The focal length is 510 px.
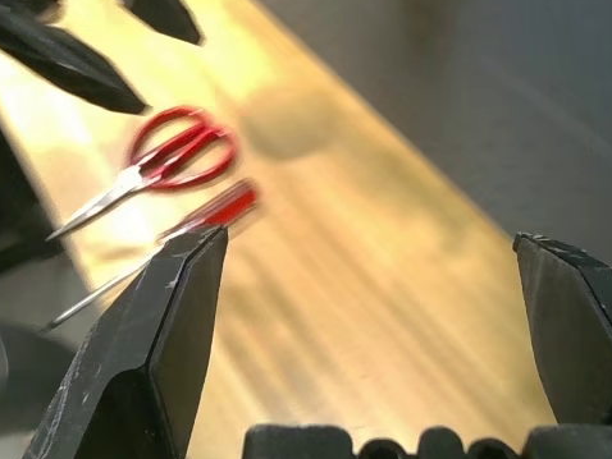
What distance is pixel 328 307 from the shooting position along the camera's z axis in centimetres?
37.7

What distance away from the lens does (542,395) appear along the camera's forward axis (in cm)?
34.2

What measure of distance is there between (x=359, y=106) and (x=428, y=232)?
0.506 ft

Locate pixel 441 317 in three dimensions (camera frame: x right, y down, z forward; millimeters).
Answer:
(100, 65, 373)

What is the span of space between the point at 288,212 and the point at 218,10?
0.294 m

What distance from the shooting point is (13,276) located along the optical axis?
3.431 ft

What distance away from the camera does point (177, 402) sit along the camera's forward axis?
92mm

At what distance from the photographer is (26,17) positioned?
0.247 m

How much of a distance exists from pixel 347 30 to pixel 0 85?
13.18 inches

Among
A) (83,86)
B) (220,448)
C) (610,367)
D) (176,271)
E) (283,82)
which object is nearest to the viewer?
(610,367)

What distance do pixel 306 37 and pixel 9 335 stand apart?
389mm

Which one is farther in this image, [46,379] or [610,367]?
[46,379]

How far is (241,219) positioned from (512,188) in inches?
8.44

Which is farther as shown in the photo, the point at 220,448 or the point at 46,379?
the point at 46,379

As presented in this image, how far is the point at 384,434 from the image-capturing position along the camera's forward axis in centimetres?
32.9

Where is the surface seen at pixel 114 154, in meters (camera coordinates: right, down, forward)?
(-0.166, -0.066, 0.453)

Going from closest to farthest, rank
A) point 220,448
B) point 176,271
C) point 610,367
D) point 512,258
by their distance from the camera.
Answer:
point 610,367
point 176,271
point 220,448
point 512,258

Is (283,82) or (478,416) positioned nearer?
(478,416)

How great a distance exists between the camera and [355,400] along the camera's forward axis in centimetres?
34.0

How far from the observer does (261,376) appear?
0.348 m

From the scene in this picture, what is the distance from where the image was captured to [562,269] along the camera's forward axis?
0.332ft

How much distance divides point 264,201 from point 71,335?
0.717 meters

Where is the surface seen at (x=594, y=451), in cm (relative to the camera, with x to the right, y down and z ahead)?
(3.4, 2.7, 5.9)
